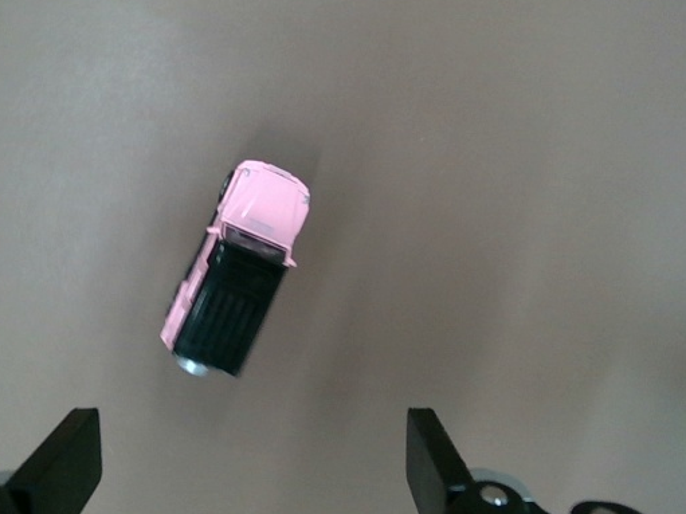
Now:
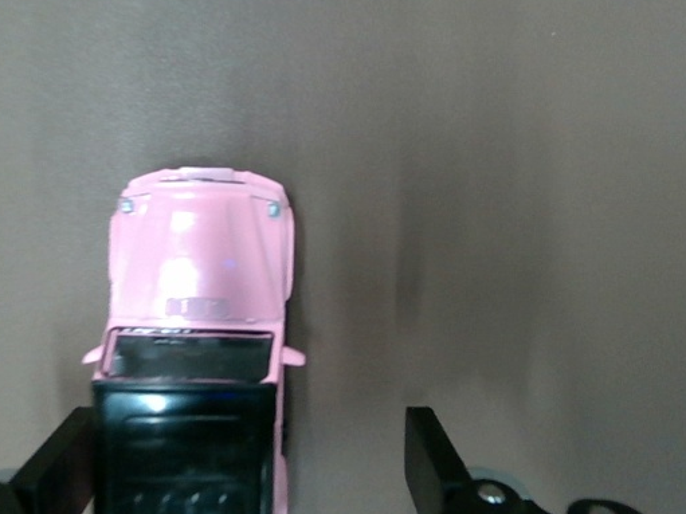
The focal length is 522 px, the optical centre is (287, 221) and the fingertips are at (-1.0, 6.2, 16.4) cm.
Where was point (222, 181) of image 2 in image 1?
[287, 178]
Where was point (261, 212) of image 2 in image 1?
[299, 199]
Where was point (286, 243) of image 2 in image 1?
[303, 216]
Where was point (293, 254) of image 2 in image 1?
[301, 221]
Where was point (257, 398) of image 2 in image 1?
[277, 269]
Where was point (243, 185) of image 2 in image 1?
[295, 183]
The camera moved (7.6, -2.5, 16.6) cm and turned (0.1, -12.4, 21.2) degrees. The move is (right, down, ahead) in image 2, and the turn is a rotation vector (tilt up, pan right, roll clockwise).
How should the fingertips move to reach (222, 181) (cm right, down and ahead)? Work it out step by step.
Same point in image 1: (287, 178)
Lens distortion: small
Without the rotation = (287, 178) rotated by (-0.1, 12.4, -21.2) degrees = (383, 160)
Shift in x = 383 - 222 = 161 px
Pixels from centre = 383 - 287 = 96 px
Depth = (focal length * move right - pixels from centre * move ahead) / shift = (522 * 7.6 - 96 * 16.6) / 161 = (3967.2 - 1593.6) / 161 = 2373.6 / 161 = 14.7 cm
Right of the camera = (x - centre x) * depth / focal length = (222 - 287) * 14.7 / 522 = -1.8 cm
Down from the camera = (y - centre y) * depth / focal length = (181 - 221) * 14.7 / 522 = -1.1 cm
Offset = (right, down, depth) - fingertips = (-1.8, -1.1, 14.7) - (-1.0, 6.2, 16.4) = (-0.8, -7.3, -1.7) cm
Between the fingers? no
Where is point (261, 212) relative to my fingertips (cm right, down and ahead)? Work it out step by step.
Same point in image 1: (299, 199)
Lens distortion: small
Without the rotation = (299, 199) rotated by (-0.1, 12.4, -21.2) degrees = (403, 175)
Shift in x = 403 - 261 = 142 px
Pixels from centre = 403 - 287 = 116 px
Depth = (focal length * move right - pixels from centre * move ahead) / shift = (522 * 7.6 - 116 * 16.6) / 142 = (3967.2 - 1925.6) / 142 = 2041.6 / 142 = 14.4 cm
Right of the camera = (x - centre x) * depth / focal length = (261 - 287) * 14.4 / 522 = -0.7 cm
Down from the camera = (y - centre y) * depth / focal length = (212 - 221) * 14.4 / 522 = -0.2 cm
Offset = (right, down, depth) - fingertips = (-0.7, -0.2, 14.4) - (-1.0, 6.2, 16.4) = (0.3, -6.4, -2.0) cm
Between the fingers? no
